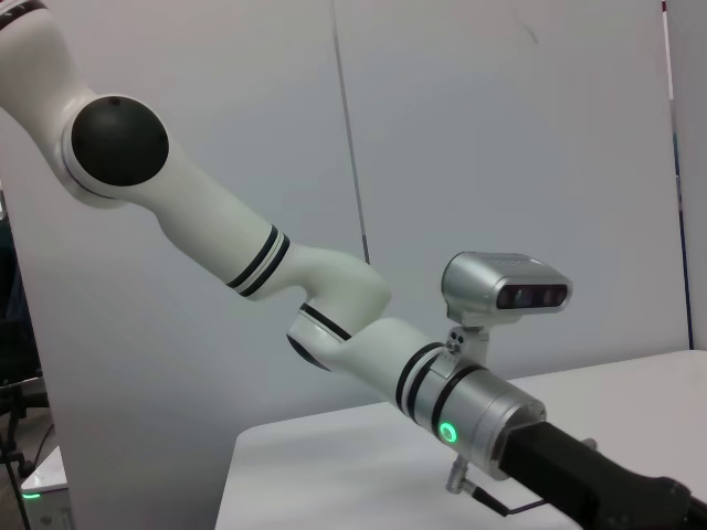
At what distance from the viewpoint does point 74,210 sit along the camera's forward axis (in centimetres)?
79.4

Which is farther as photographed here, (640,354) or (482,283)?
(640,354)

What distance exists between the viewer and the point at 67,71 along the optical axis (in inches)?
19.64

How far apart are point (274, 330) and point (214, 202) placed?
13.12 inches

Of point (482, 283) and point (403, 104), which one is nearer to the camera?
point (482, 283)

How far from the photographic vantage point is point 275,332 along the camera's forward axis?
0.846m

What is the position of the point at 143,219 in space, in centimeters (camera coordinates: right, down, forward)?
(-26.1, -5.7, 80.5)

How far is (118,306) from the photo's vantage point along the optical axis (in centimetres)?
81.6

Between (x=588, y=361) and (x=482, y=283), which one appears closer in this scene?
(x=482, y=283)

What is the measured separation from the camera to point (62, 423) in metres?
0.828

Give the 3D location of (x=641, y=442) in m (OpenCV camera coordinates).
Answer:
(0.277, 0.174, 0.669)

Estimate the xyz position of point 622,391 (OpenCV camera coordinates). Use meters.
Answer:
(0.310, 0.148, 0.801)

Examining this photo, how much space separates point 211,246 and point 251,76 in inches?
13.07

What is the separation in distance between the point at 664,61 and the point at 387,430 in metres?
0.580

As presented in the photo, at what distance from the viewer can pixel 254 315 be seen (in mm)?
839

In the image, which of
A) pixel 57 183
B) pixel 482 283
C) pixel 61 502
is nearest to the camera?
pixel 482 283

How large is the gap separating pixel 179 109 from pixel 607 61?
53.3 cm

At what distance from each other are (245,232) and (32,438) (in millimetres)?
2321

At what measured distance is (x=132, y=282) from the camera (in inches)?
32.03

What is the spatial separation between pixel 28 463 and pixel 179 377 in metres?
1.785

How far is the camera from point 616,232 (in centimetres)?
88.5

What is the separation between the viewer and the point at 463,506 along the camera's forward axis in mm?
587

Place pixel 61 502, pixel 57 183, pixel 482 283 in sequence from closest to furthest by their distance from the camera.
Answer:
pixel 482 283
pixel 57 183
pixel 61 502
